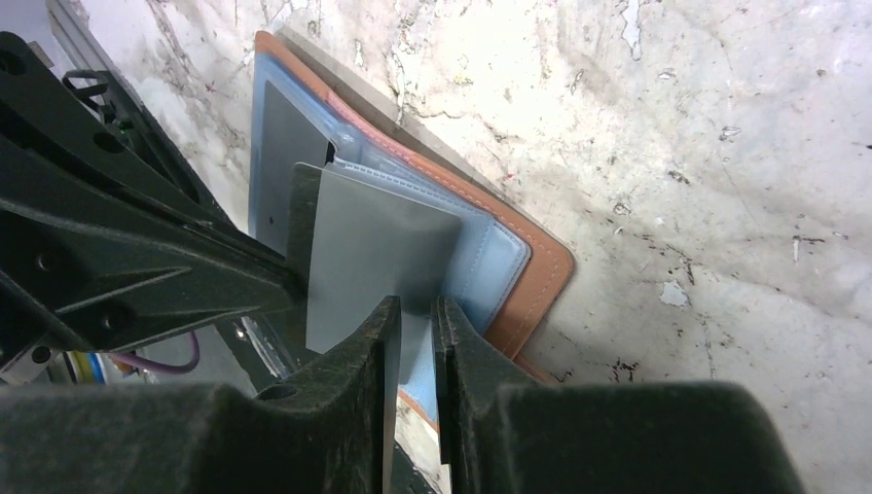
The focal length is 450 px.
[request] Suppose the silvery grey card located at 382,247 and the wallet located at 535,279 switched positions. On which side of the wallet located at 535,279 would the silvery grey card located at 382,247 then be, right or left? Answer in JSON.
[reply] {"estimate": "right"}
[request] Suppose the robot is aiming for the wallet located at 535,279 but is positioned above the silvery grey card located at 382,247 by mistake. To fix this, should it move right or left? Answer in JSON.
[reply] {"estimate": "right"}
